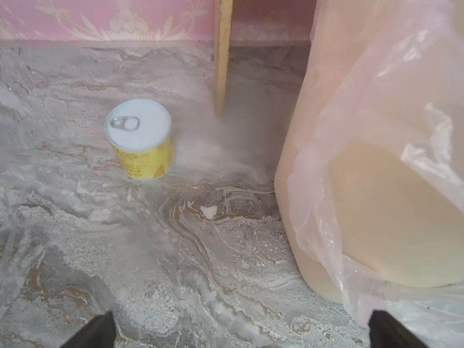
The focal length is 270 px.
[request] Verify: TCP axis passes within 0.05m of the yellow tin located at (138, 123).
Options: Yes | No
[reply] No
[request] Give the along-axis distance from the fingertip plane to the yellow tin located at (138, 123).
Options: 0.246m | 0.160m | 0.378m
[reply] 0.246m
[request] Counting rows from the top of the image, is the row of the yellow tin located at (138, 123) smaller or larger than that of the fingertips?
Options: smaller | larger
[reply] smaller
